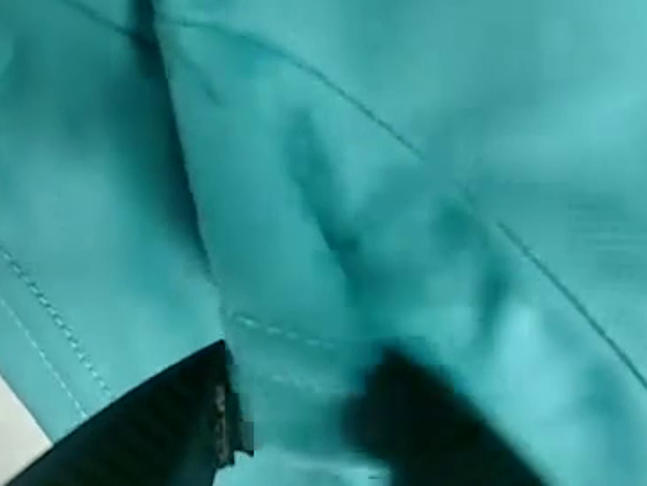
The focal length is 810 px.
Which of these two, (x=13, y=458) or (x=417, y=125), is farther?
(x=13, y=458)

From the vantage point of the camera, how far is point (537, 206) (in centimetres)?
12.4

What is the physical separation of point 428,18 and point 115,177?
0.05 m

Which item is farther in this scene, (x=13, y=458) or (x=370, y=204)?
(x=13, y=458)

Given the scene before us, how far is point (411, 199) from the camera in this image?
125 millimetres

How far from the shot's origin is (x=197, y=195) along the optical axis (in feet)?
0.41

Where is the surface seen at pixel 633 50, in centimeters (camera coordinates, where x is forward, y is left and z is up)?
(11.3, -4.2, 2.6)

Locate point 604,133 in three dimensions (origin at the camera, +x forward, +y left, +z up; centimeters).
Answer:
(11.9, -4.0, 1.6)

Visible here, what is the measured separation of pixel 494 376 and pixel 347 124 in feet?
0.16

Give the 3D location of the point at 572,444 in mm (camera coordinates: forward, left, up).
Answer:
(145, -43, -35)

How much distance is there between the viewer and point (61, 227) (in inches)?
5.07

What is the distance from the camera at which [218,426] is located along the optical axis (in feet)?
0.39

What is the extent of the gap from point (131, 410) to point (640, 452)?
88 millimetres

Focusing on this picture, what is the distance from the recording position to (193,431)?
10.8 centimetres

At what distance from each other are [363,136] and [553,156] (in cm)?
2.8

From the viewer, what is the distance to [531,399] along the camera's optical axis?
0.459 ft

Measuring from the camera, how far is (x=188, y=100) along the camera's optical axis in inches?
4.62

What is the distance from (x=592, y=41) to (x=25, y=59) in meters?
0.08

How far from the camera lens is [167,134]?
121 mm

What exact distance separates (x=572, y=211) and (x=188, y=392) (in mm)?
63
